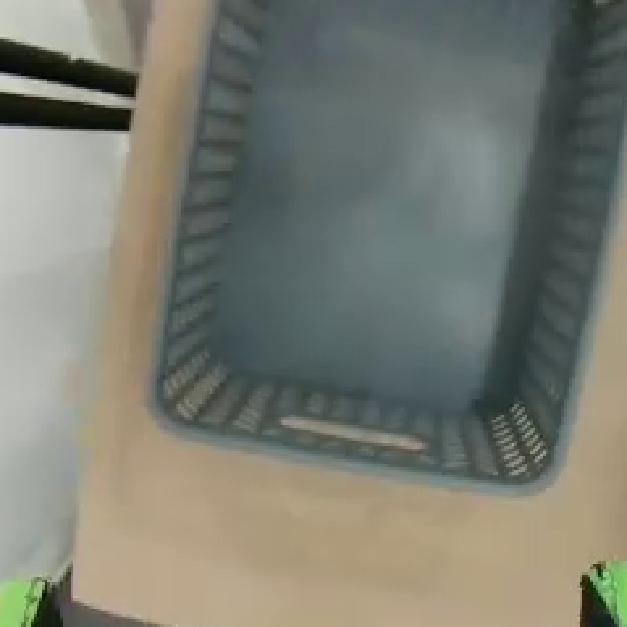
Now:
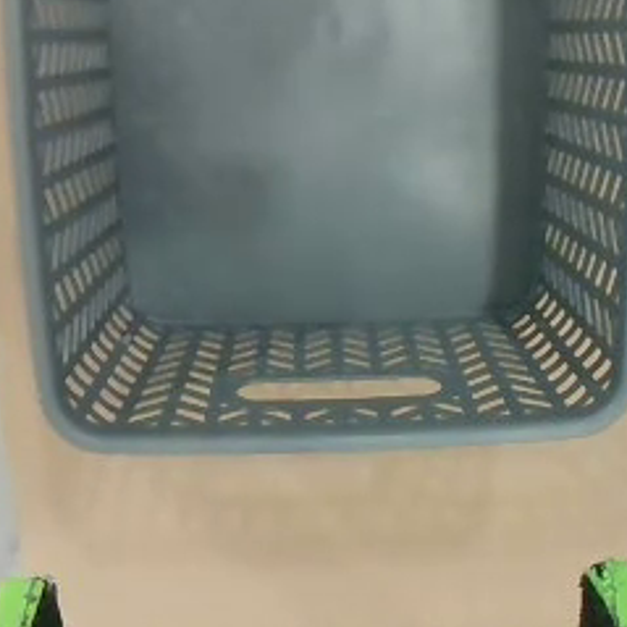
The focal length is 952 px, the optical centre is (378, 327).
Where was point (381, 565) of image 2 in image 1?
[355, 591]
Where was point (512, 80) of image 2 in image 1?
[526, 240]
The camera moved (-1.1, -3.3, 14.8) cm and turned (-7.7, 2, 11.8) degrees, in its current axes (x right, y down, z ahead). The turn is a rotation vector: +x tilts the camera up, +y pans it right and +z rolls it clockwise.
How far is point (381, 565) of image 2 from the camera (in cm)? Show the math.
Same point in image 1: (355, 591)
Lens distortion: too large to triangulate
Depth ≈ 51.0 cm
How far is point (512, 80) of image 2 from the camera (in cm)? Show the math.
Same point in image 1: (526, 240)
Lens distortion: too large to triangulate
Depth ≈ 43.2 cm
